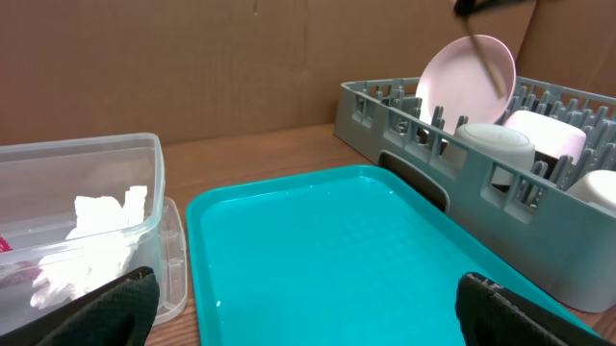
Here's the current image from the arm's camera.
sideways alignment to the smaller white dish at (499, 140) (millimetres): right 251
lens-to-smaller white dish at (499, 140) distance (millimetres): 411
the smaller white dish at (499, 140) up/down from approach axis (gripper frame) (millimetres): down 69
